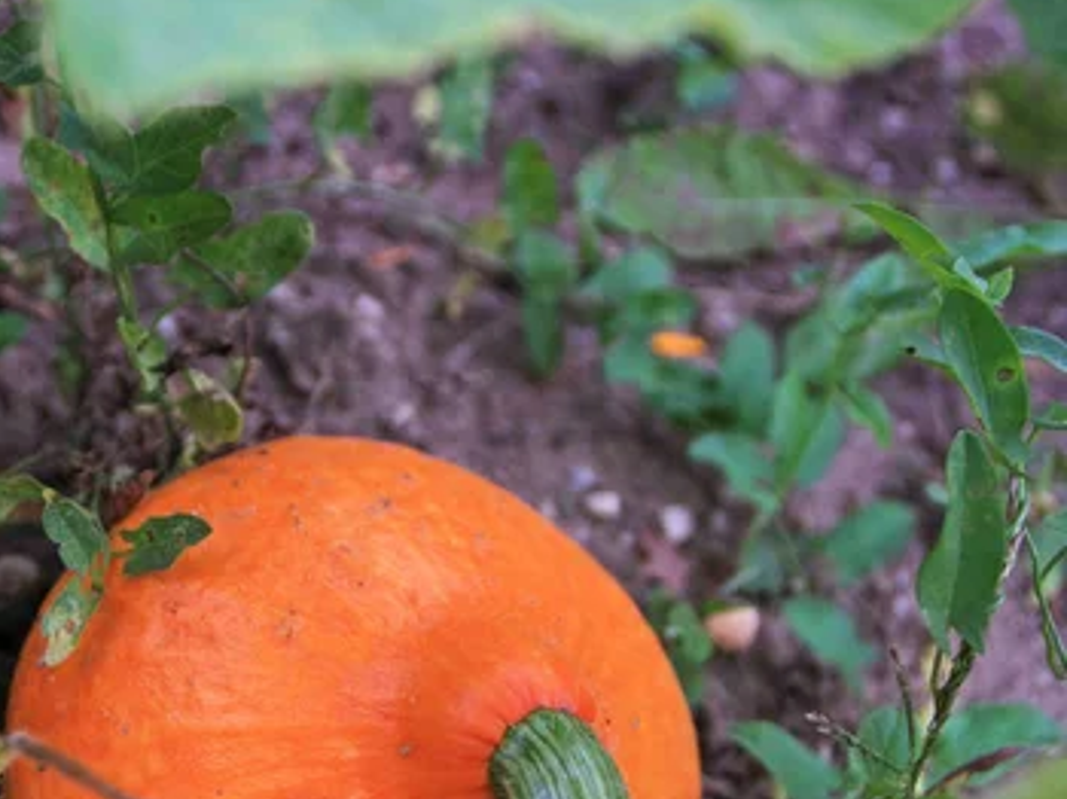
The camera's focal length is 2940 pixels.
the serrated leaf at (x=714, y=193) aperture needed (mm)	46
the serrated leaf at (x=714, y=193) span (mm)	94
